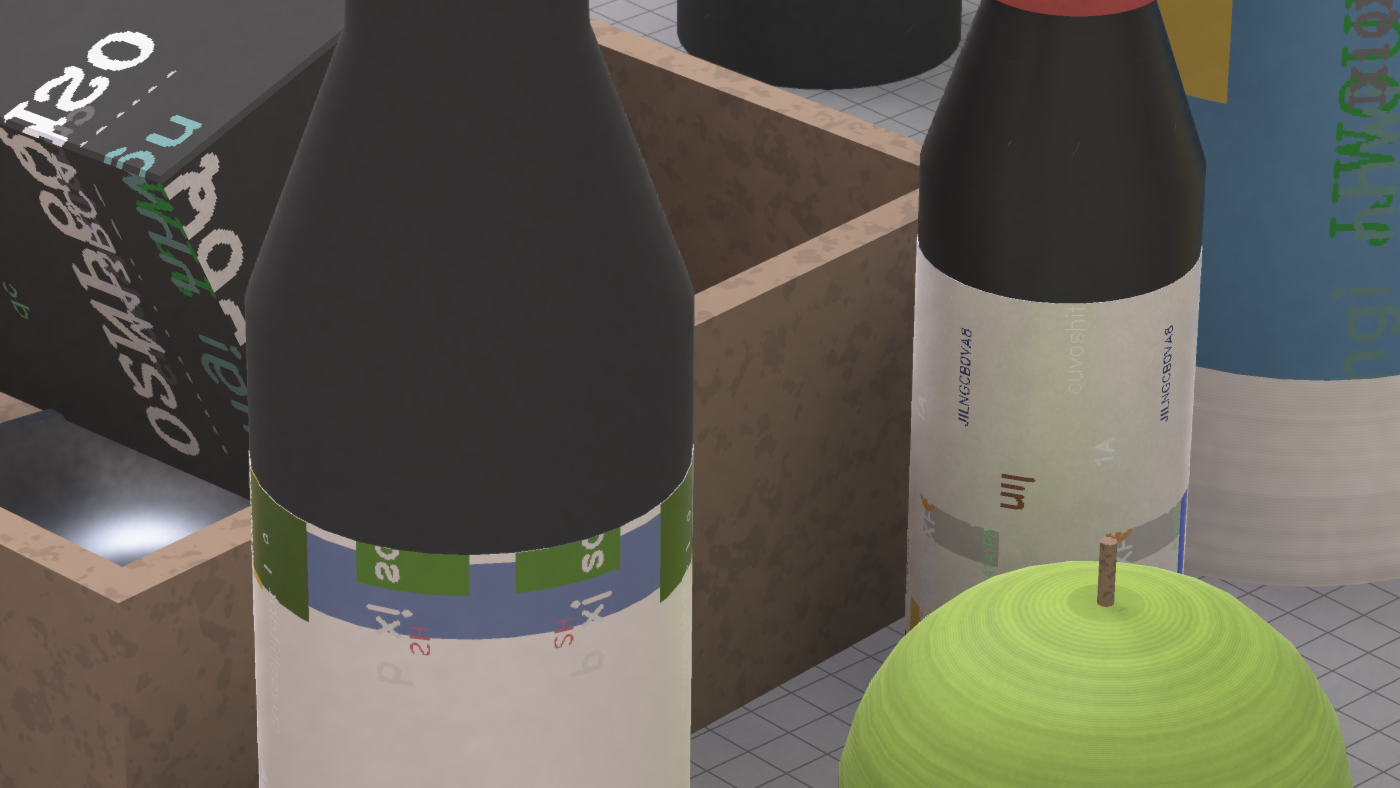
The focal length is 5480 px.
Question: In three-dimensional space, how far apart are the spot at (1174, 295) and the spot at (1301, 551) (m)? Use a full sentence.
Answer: The spot at (1301, 551) lies at a distance from the spot at (1174, 295) of about 0.099 meters.

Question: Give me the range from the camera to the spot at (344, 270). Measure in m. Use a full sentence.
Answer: The camera sees the spot at (344, 270) at a depth of 0.707 meters.

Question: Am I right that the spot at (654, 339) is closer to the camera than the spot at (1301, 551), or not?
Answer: Yes

